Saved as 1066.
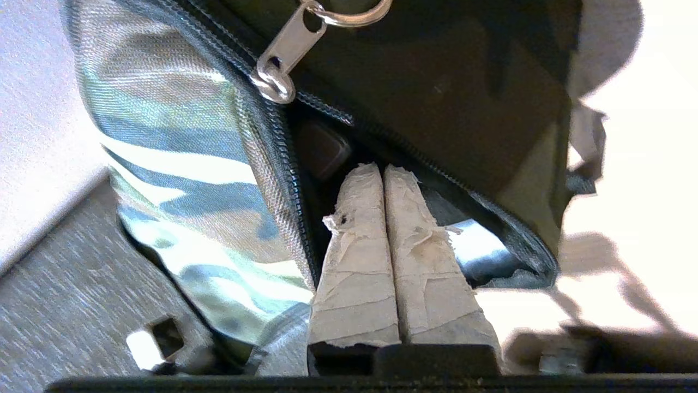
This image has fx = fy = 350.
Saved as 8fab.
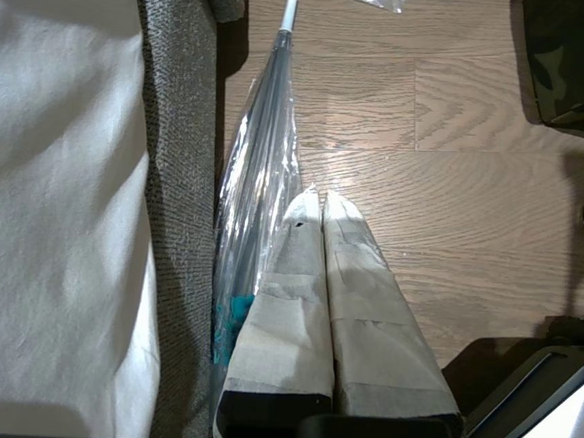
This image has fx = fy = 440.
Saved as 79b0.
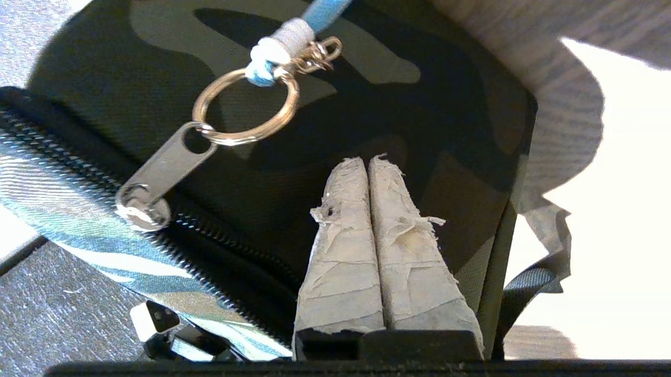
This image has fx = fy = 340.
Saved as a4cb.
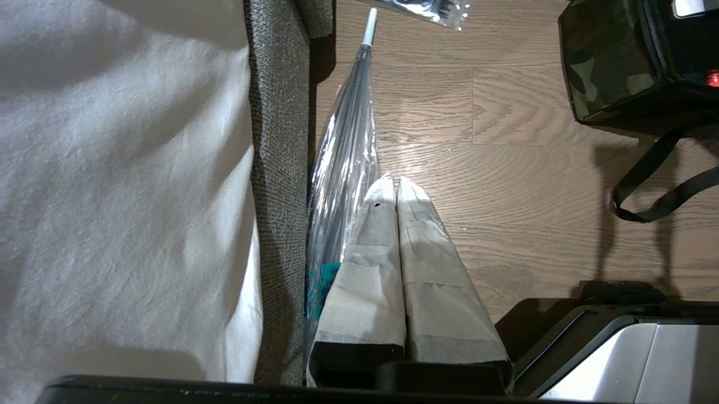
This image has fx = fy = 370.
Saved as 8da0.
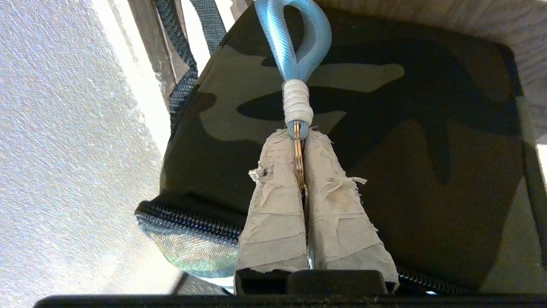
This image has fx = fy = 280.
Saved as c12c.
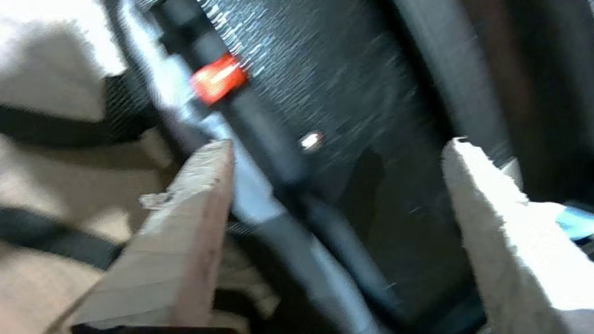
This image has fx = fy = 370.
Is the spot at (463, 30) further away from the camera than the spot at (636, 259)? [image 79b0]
No
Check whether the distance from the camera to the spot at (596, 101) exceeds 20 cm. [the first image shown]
Yes
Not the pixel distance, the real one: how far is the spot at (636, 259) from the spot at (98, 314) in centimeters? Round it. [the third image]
72 cm
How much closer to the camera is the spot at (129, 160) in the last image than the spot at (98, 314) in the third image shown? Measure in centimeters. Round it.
30 cm
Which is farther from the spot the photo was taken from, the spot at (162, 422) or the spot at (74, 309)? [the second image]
The spot at (162, 422)
